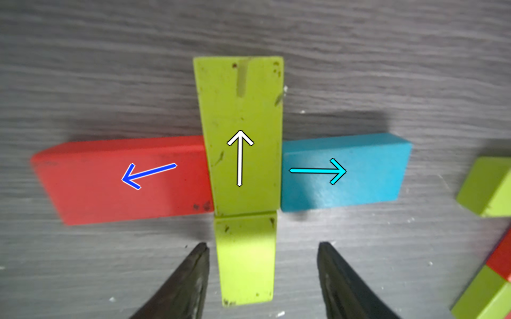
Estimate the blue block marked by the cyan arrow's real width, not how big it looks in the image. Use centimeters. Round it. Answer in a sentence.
Measured across, the blue block marked by the cyan arrow comes to 3 centimetres.

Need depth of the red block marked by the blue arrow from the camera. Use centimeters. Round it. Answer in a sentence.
The estimated depth of the red block marked by the blue arrow from the camera is 7 centimetres.

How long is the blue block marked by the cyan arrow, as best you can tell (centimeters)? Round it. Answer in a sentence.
The overall length of the blue block marked by the cyan arrow works out to 6 centimetres.

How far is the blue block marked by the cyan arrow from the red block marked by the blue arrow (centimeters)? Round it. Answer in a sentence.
The segment joining the blue block marked by the cyan arrow and the red block marked by the blue arrow has a length of 9 centimetres.

